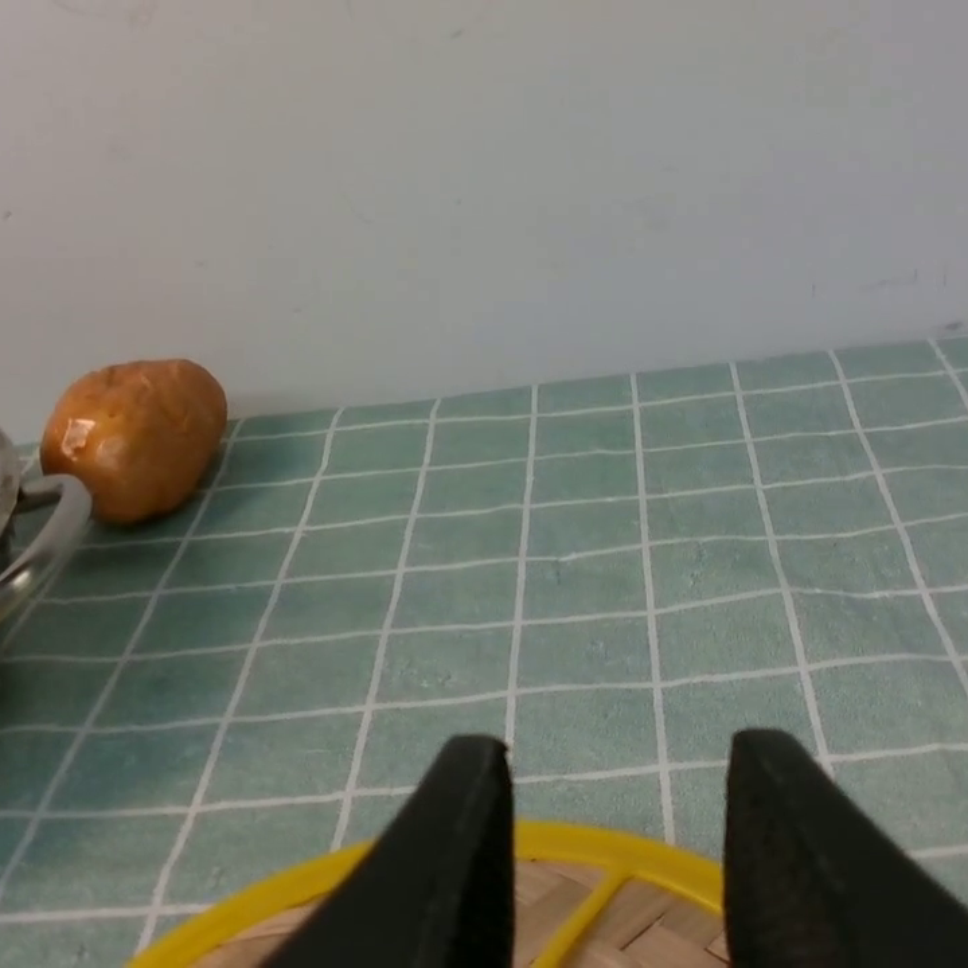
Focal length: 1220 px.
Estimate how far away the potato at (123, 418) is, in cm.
46.4
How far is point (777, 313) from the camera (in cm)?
54.2
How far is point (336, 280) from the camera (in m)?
0.536
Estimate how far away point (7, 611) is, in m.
0.343
